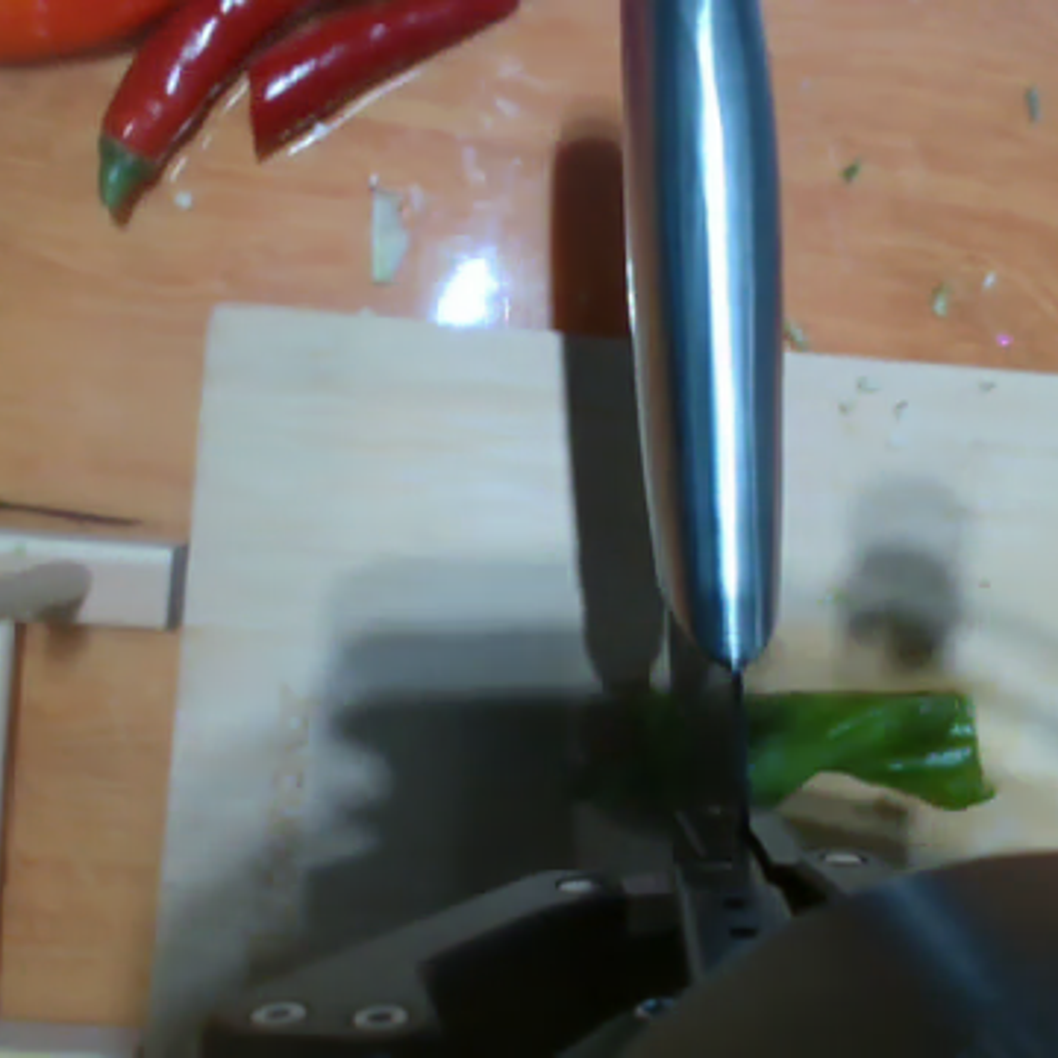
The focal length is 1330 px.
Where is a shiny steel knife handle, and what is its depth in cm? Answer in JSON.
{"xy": [697, 86], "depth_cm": 16.4}
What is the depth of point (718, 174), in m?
0.165
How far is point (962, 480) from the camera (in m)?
0.306
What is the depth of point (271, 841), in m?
0.299
